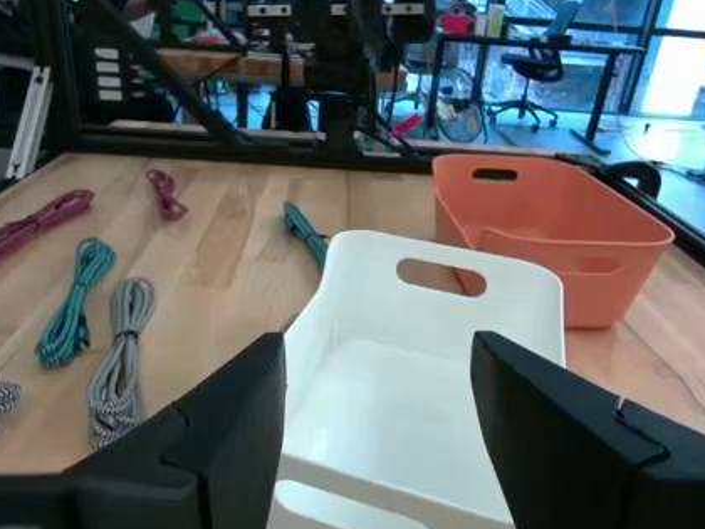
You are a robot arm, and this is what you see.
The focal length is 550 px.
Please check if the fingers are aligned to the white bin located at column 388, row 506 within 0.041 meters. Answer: no
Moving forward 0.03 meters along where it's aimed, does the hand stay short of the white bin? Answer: yes
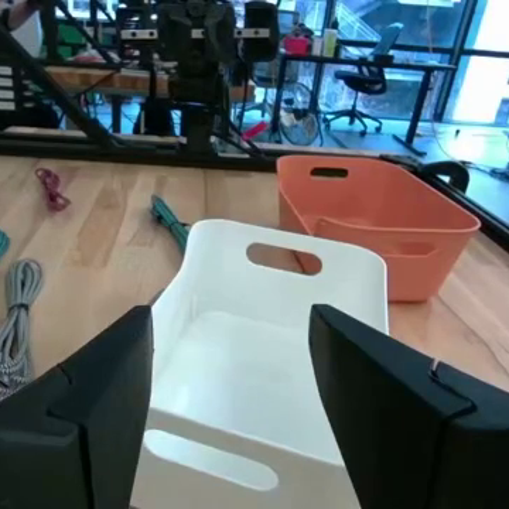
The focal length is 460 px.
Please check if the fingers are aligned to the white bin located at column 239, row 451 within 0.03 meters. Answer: no
